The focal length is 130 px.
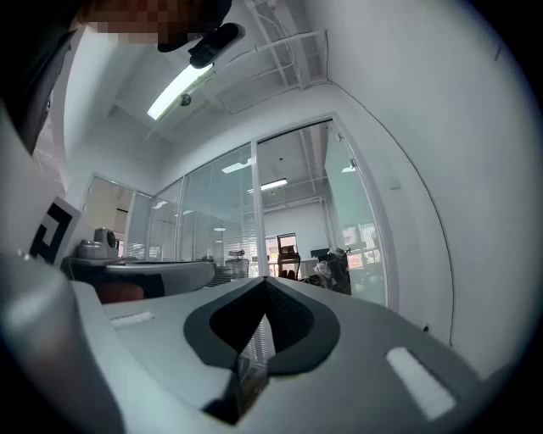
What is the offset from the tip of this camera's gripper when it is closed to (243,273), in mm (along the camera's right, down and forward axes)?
(-225, 501, 1016)

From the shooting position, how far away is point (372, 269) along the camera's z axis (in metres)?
0.919

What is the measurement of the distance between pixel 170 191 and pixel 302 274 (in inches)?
190.55

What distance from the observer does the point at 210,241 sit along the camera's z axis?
4.517 ft

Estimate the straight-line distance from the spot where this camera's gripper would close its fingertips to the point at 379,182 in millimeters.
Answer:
1195

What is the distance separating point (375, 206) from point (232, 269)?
1.388 metres

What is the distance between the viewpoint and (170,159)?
2.406 m

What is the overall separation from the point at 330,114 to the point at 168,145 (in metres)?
3.905

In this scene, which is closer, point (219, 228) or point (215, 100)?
point (219, 228)

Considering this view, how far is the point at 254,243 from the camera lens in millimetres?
1136

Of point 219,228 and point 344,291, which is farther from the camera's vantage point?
point 344,291

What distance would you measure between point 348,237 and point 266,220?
4429 millimetres

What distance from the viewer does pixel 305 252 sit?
4.827 metres

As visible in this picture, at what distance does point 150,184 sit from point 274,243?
16.010 ft

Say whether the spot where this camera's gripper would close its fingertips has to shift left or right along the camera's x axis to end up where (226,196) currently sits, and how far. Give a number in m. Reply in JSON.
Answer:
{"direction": "left", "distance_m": 0.473}

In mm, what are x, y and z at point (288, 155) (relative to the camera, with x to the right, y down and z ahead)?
(612, -1790, 3677)

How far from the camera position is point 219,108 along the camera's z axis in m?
2.035

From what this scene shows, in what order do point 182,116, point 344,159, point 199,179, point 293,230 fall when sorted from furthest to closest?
1. point 293,230
2. point 182,116
3. point 199,179
4. point 344,159

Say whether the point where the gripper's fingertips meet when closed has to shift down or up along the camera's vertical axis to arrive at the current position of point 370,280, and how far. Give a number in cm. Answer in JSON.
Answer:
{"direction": "down", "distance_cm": 59.1}

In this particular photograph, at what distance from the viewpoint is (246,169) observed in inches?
54.88

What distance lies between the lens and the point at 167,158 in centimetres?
251.6

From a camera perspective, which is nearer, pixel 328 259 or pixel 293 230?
pixel 328 259

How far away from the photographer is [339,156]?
1.295 metres

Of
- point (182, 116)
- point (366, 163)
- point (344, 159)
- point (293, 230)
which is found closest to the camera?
point (366, 163)

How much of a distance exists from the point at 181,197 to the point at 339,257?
320.8cm

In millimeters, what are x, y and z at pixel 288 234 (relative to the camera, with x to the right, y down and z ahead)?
(846, 855, 5315)

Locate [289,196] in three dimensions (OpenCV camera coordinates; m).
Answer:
(0.904, -0.777, 5.456)
